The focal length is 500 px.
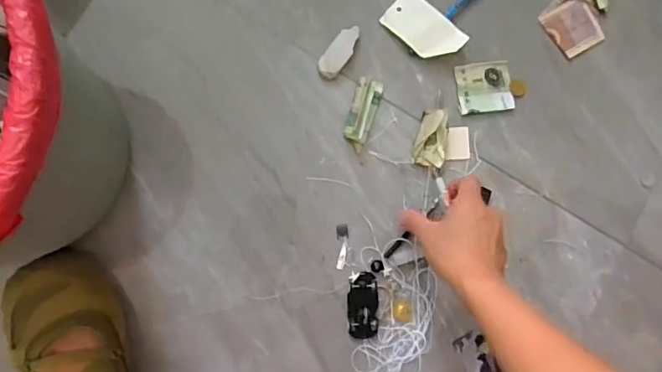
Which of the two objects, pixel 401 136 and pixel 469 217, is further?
pixel 401 136

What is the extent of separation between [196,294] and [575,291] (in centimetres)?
41.0

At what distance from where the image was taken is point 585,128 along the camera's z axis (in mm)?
576

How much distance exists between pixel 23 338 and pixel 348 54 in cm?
40.5

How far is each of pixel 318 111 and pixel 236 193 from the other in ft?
0.398

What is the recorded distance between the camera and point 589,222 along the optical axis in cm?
56.7

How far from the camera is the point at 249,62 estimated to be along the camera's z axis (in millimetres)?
527

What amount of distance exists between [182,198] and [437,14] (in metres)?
0.331

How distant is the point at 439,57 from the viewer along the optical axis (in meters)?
0.543

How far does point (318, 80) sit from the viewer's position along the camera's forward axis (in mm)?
533

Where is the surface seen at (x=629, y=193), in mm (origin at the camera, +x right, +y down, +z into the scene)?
(342, 9, 575)

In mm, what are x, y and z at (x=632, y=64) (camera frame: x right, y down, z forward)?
(349, -141, 582)

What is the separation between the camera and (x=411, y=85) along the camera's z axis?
54.5cm

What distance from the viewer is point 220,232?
1.663 feet

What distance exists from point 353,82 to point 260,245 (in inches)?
7.78

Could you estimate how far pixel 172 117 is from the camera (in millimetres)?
507

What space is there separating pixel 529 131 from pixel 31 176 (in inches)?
19.51

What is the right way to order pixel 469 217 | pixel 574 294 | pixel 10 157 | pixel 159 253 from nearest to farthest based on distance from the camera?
pixel 10 157, pixel 469 217, pixel 159 253, pixel 574 294

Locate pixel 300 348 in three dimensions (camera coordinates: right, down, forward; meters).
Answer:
(-0.031, 0.166, 0.511)

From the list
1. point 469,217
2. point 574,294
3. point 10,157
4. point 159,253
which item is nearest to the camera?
point 10,157

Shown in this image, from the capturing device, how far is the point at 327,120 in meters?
0.530

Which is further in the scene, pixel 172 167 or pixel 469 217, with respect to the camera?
pixel 172 167

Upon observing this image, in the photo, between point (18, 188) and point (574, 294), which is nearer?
point (18, 188)
